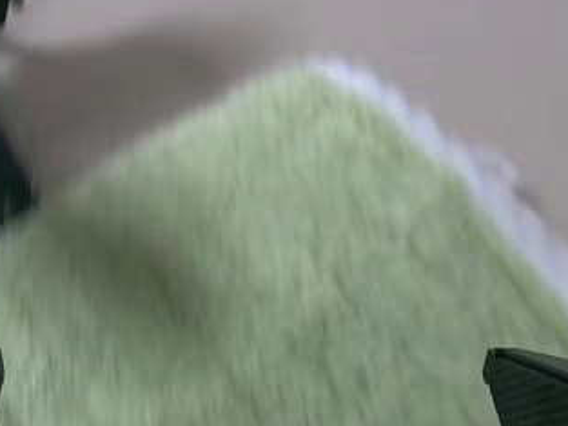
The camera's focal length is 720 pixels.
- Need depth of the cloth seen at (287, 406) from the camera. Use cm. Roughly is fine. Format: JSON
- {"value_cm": 13}
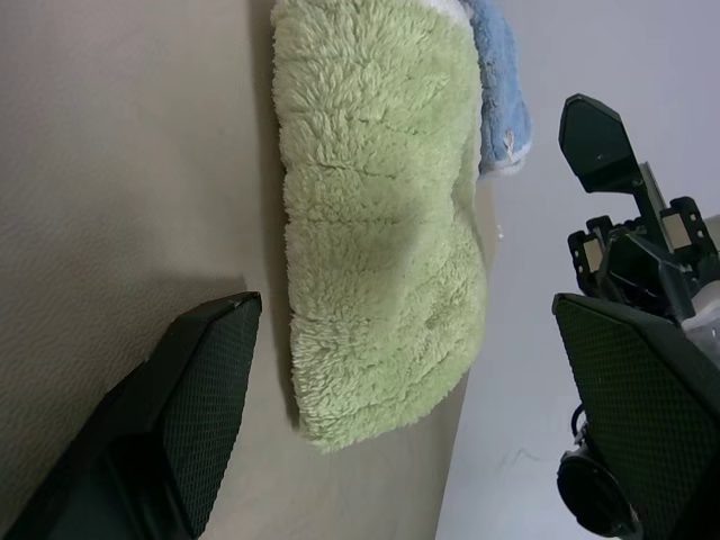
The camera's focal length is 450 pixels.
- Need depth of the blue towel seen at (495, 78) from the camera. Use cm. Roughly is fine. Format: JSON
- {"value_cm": 31}
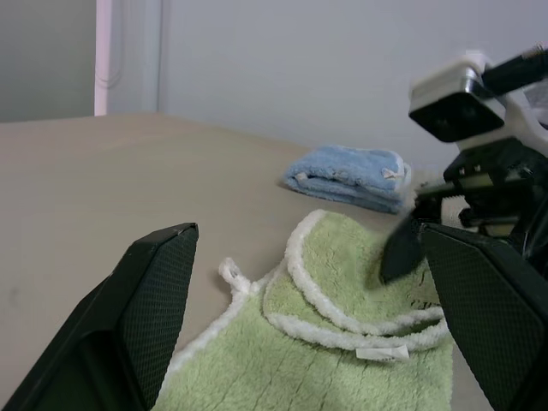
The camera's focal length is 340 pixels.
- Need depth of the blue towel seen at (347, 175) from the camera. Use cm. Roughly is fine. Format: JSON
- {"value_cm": 37}
